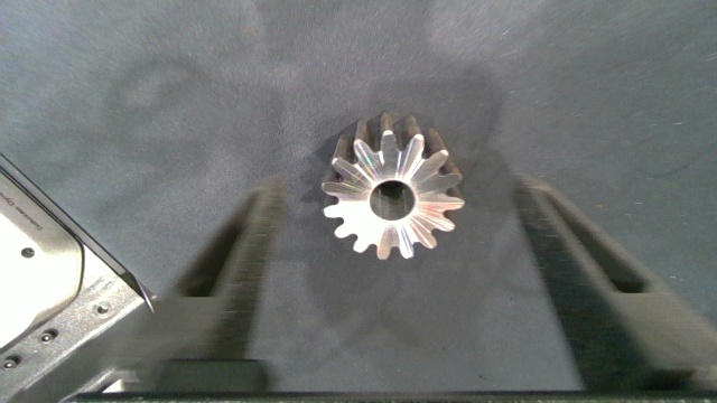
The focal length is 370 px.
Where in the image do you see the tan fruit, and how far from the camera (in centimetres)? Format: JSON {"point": null, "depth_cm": null}
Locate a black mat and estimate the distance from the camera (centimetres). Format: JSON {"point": [167, 67], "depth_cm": 13.5}
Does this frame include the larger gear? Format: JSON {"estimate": true}
